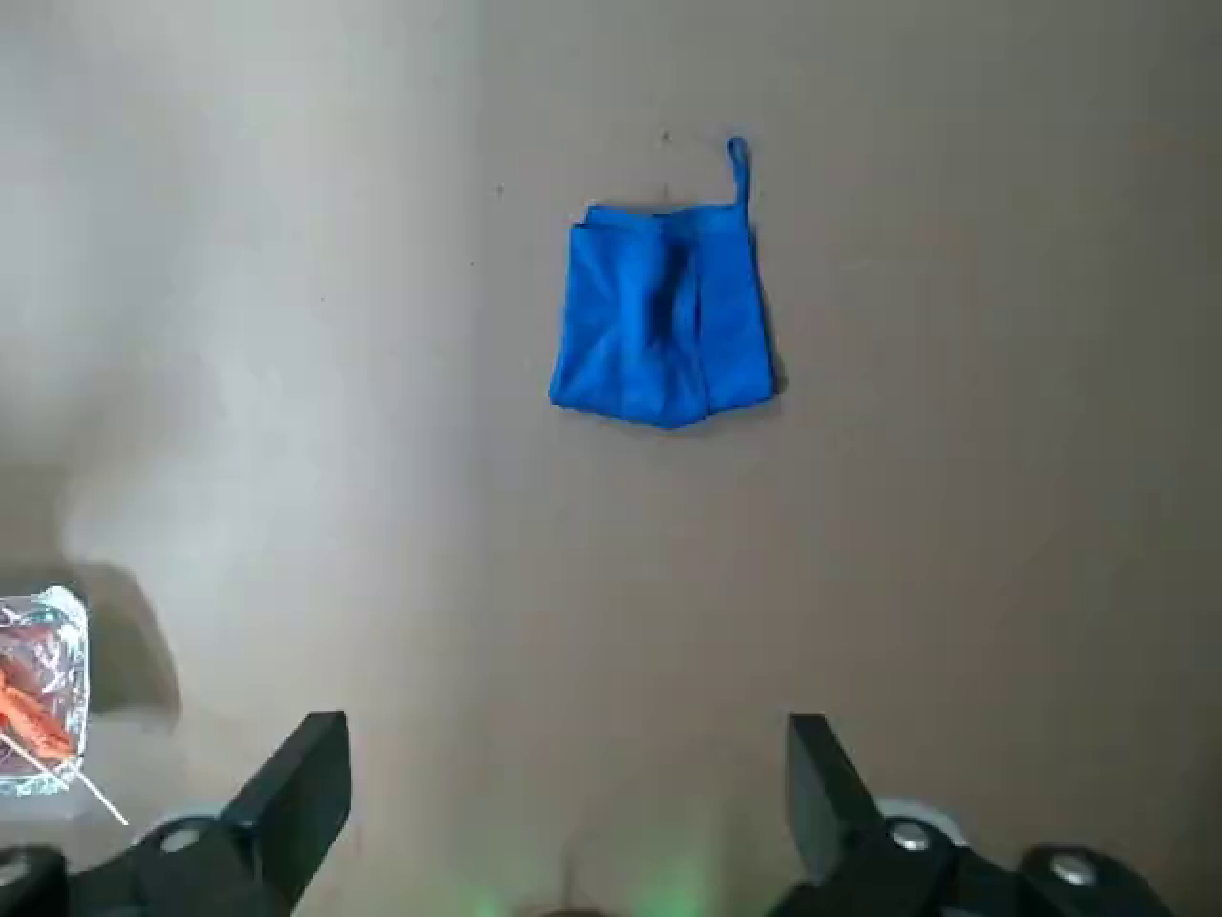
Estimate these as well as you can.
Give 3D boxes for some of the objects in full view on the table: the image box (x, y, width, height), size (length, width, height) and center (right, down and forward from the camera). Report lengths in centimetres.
- blue cloth: [550, 138, 225, 290]; [18.7, 15.9, 2.8]; [2.9, -11.6, 52.8] cm

